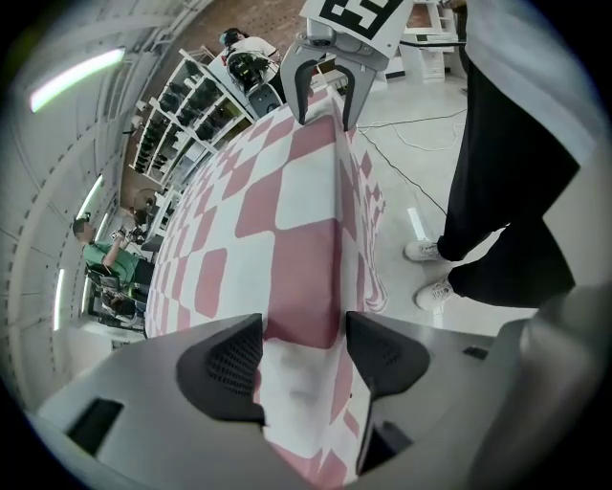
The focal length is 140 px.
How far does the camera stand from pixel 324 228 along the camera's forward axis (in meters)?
0.10

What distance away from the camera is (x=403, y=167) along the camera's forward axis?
2.896 feet

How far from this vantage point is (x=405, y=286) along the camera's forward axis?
72.2 centimetres

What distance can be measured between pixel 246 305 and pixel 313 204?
0.11m

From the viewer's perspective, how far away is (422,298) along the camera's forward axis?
0.62 meters

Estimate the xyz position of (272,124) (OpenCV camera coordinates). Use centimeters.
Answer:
(-5.5, -19.1, 18.9)

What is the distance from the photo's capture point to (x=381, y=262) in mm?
828

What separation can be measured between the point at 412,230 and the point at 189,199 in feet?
3.71

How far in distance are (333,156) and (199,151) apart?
3437 mm

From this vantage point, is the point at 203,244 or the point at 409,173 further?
the point at 409,173

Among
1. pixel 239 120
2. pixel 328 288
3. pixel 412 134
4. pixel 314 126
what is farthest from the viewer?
pixel 239 120

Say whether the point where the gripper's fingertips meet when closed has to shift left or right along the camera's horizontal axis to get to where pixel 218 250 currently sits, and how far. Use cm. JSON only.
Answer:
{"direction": "left", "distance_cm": 11.9}

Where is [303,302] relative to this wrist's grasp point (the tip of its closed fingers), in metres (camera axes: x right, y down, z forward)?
(-0.010, -0.017, -0.026)

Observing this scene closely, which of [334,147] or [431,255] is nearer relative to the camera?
[334,147]

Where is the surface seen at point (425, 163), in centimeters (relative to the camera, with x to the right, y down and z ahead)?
(87.8, -59.3, 79.7)

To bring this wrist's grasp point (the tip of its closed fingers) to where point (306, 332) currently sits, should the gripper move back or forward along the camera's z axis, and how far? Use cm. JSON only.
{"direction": "back", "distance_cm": 3.2}

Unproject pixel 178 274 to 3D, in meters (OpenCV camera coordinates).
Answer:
(-0.260, 0.063, 0.232)

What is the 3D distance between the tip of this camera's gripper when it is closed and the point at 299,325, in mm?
32

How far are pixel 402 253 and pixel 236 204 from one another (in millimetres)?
917

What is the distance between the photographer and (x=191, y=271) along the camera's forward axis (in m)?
0.20

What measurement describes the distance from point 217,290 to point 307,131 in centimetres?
20.6

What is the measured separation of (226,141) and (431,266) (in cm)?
341.2

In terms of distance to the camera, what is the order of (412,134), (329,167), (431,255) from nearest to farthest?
(329,167), (431,255), (412,134)

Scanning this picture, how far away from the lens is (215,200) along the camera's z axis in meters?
0.24

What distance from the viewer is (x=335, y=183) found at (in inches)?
4.13

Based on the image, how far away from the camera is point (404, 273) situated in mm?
746

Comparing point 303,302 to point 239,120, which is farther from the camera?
point 239,120
